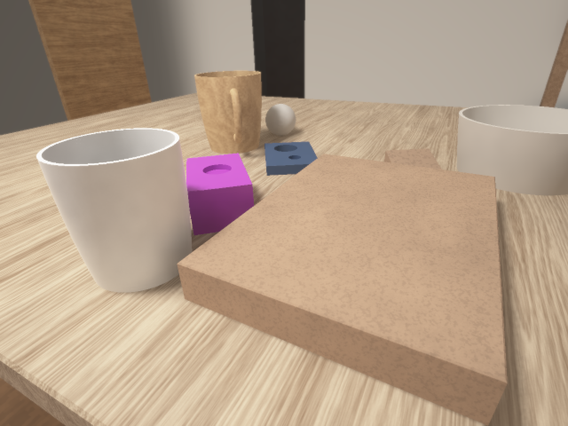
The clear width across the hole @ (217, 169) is 2.5 centimeters.
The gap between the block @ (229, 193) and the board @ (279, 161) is 4.3 centimeters.
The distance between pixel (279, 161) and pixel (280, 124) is 14.2 centimeters.
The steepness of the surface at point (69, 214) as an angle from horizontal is 87°.
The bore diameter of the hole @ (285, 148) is 3.1 centimeters.
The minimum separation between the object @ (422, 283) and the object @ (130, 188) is 1.8 centimeters.
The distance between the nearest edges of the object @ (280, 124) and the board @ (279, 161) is 6.2 centimeters.
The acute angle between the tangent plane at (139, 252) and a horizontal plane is 86°.
